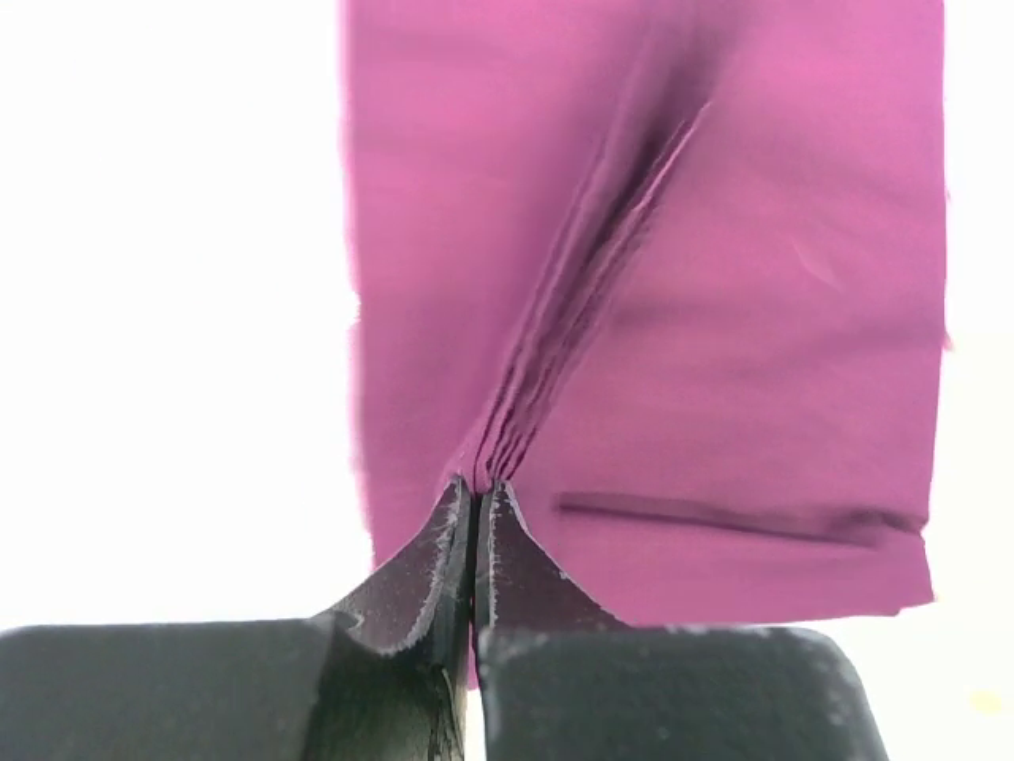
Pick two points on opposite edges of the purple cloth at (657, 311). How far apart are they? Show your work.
Real span ≈ 25.7 cm
Edges: (362, 311), (941, 311)
Apparent span = 941 - 362 = 579 px
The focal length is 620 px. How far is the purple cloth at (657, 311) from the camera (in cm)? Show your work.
Depth = focal length · real span / apparent span = 620 · 25.7 / 579 = 27.5 cm
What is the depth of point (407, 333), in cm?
25.5
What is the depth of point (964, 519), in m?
0.294
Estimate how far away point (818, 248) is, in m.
0.263
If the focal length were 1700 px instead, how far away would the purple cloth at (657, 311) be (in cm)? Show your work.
Depth = focal length · real span / apparent span = 1700 · 25.7 / 579 = 75.5 cm
